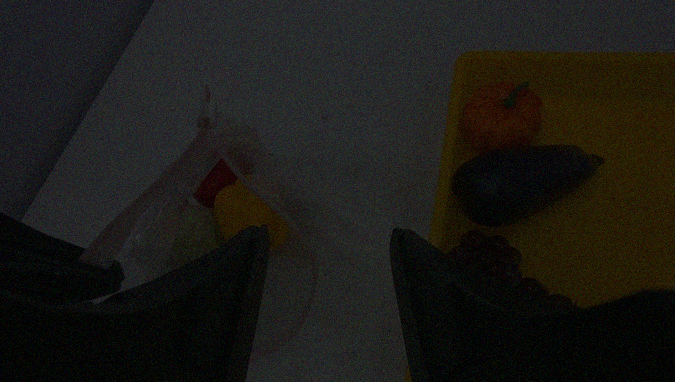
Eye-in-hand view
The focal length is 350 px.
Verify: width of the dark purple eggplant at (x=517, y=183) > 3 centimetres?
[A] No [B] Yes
[B] Yes

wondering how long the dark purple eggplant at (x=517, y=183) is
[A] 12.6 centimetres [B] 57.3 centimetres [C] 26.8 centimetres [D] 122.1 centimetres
[A] 12.6 centimetres

